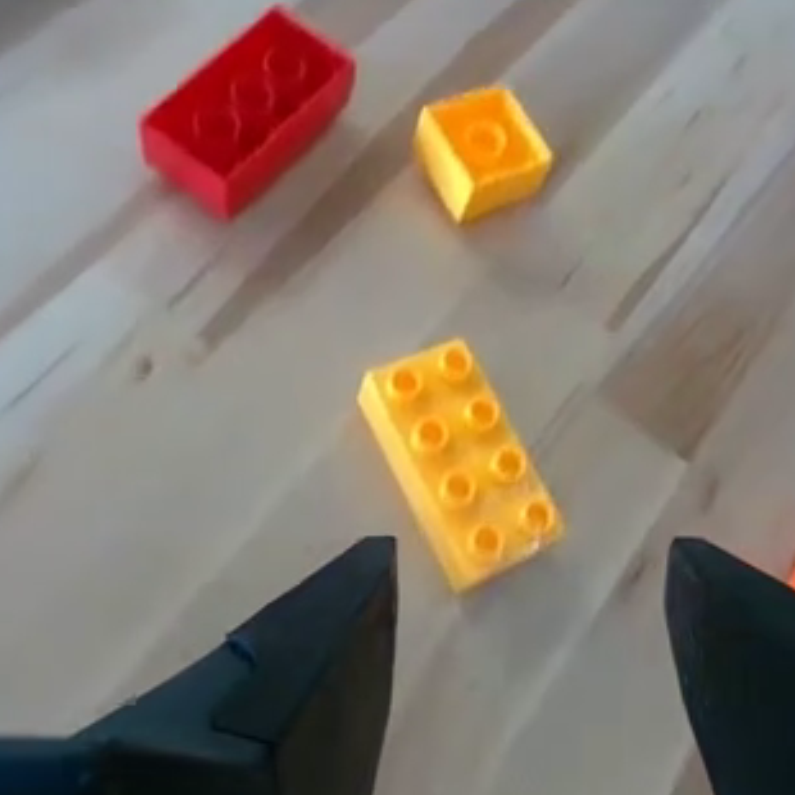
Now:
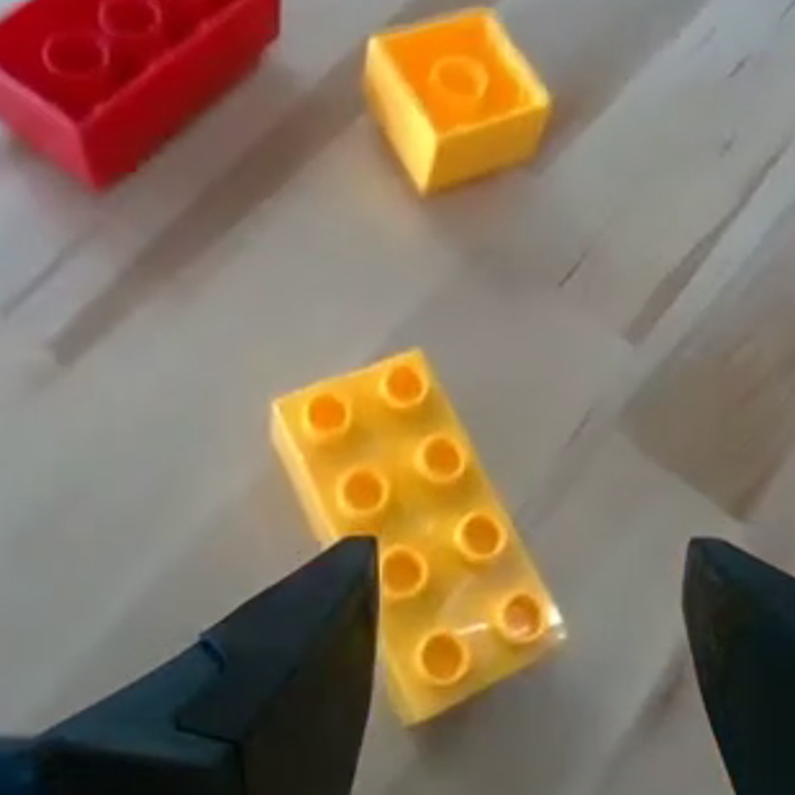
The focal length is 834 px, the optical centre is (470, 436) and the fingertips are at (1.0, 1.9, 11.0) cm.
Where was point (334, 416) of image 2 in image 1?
[409, 383]
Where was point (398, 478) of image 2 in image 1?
[454, 425]
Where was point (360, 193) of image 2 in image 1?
[412, 221]
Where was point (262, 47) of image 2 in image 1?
[339, 112]
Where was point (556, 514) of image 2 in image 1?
[556, 452]
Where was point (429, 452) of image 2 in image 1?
[473, 408]
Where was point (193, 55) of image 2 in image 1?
[296, 125]
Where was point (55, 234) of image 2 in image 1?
[196, 253]
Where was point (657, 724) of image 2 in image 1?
[626, 594]
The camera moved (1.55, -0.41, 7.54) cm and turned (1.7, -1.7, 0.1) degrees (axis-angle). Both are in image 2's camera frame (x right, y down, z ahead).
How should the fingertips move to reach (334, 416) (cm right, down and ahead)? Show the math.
Match in image 1: (409, 383)
Lens distortion: small
Corrected for the turn = (409, 383) rotated by (-1.7, 1.7, -0.1) degrees = (434, 408)
Shift in x = 434 - 334 = 100 px
Pixels from centre = 434 - 470 = -36 px
Depth = (focal length · move right - pixels from centre · move ahead) / shift = (834 · 1.55 - (-36) · 7.54) / 100 = (1292.7 - (-271.44)) / 100 = 1564.14 / 100 = 15.6 cm
Right of the camera = (x - centre x) · depth / focal length = (334 - 470) · 15.6 / 834 = -2.5 cm
Down from the camera = (y - centre y) · depth / focal length = (416 - 436) · 15.6 / 834 = -0.4 cm
Offset = (right, down, depth) - fingertips = (-2.5, -0.4, 15.6) - (1.0, 1.9, 11.0) = (-3.5, -2.3, 4.6) cm
Is that point where the fingertips would close? no
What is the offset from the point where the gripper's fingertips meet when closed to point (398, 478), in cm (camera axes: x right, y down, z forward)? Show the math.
Match in image 1: (454, 425)
Lens distortion: small
Corrected for the turn = (454, 425) rotated by (-1.7, 1.7, -0.1) degrees = (479, 450)
Shift in x = 479 - 398 = 81 px
Pixels from centre = 479 - 470 = 9 px
Depth = (focal length · move right - pixels from centre · move ahead) / shift = (834 · 1.55 - 9 · 7.54) / 81 = (1292.7 - 67.86) / 81 = 1224.84 / 81 = 15.1 cm
Right of the camera = (x - centre x) · depth / focal length = (398 - 470) · 15.1 / 834 = -1.3 cm
Down from the camera = (y - centre y) · depth / focal length = (478 - 436) · 15.1 / 834 = 0.8 cm
Offset = (right, down, depth) - fingertips = (-1.3, 0.8, 15.1) - (1.0, 1.9, 11.0) = (-2.3, -1.1, 4.1) cm
Is that point where the fingertips would close? no
